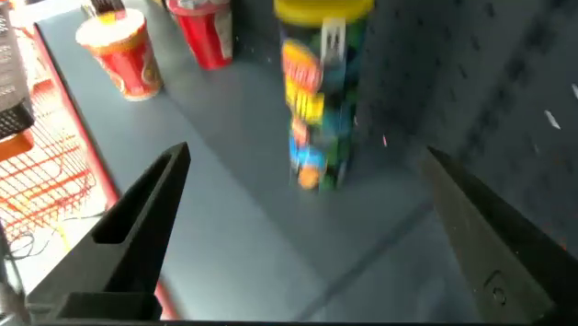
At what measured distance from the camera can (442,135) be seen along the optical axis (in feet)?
1.07

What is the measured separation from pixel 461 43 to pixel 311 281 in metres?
0.26

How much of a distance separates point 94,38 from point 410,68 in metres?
0.42

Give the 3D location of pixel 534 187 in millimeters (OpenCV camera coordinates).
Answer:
(233, 23, 286)

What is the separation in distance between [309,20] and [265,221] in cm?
22.5

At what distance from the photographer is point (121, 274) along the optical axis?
70mm

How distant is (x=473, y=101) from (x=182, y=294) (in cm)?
34.6

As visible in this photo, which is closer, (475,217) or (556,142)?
(475,217)

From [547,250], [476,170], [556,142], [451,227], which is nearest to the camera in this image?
[547,250]

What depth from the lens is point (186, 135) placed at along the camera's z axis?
1.453 ft

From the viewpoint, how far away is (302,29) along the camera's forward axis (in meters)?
0.21

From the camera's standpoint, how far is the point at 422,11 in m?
0.27

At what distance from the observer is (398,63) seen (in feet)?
1.04

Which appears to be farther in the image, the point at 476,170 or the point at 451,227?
the point at 476,170

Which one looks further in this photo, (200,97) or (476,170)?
(200,97)

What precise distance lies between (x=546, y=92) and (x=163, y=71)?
1.759 ft

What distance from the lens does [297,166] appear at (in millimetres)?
344

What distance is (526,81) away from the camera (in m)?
0.24

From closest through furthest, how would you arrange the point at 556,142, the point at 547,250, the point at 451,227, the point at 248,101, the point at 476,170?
the point at 547,250
the point at 451,227
the point at 556,142
the point at 476,170
the point at 248,101

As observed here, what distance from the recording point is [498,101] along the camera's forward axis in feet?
0.87

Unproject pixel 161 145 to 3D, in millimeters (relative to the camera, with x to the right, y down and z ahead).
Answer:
(-185, -26, 433)

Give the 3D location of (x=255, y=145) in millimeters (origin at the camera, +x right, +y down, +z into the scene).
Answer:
(-48, -24, 424)

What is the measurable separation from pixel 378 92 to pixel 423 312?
238mm
